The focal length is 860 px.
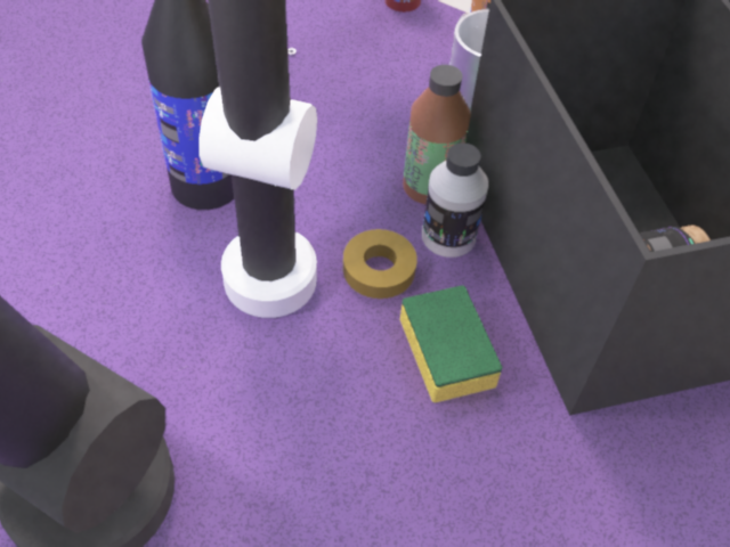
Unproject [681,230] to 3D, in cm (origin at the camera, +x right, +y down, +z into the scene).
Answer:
(29.3, -4.0, 80.7)

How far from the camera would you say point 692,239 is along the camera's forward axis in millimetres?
805

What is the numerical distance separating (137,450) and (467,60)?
0.518 meters

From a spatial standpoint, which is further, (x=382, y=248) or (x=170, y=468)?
(x=382, y=248)

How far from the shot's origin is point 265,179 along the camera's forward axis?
664 mm

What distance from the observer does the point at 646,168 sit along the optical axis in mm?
931

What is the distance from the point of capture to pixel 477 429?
2.438 ft

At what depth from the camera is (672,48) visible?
845 millimetres

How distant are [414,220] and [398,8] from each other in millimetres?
350

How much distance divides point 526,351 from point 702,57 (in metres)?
0.315

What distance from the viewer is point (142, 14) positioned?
107.4 cm

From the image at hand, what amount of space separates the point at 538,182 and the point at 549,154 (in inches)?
1.42

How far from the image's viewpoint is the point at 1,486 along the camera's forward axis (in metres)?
0.655

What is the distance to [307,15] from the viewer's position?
3.557ft

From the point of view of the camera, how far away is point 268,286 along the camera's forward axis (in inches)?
30.79

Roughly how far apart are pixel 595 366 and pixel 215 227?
39.8 centimetres

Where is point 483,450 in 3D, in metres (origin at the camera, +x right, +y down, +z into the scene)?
(0.100, 0.150, 0.731)

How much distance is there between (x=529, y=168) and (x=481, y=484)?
27.0cm

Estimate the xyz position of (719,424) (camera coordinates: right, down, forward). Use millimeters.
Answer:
(307, 131, 757)
